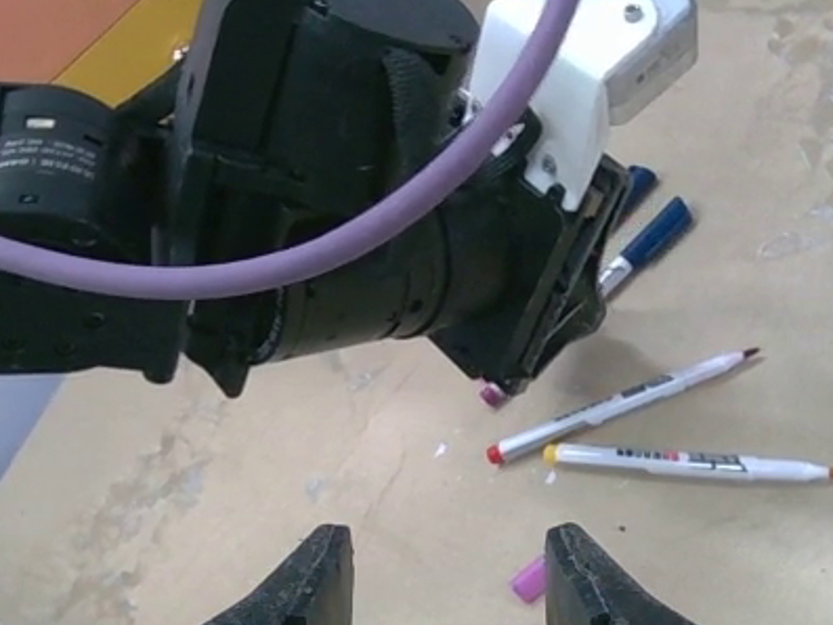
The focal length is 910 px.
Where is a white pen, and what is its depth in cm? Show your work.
Location: (672, 382)
Edges: (487, 456), (758, 348)
Size in pixels = √((758 − 487)² + (456 − 348)²) = 292 px
Actual size ≈ 13.5 cm
Distance = focal length × actual size ÷ size in pixels = 910 × 13.5 ÷ 292 = 42.1 cm
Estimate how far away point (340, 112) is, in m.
0.24
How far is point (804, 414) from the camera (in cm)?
37.3
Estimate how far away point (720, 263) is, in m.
0.43
